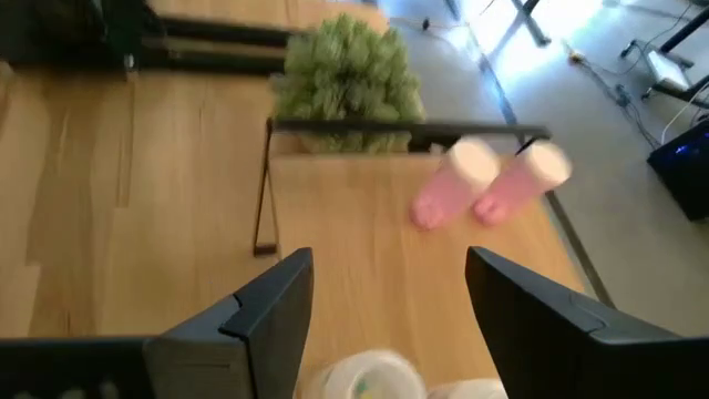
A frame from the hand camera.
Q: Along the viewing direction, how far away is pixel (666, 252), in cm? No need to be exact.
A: 179
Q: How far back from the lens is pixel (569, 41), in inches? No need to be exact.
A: 104
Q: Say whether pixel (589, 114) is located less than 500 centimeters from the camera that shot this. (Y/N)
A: Y
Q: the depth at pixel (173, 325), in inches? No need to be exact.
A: 11
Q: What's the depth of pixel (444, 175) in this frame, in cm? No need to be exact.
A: 18
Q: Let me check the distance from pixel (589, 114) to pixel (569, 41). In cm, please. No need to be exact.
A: 79
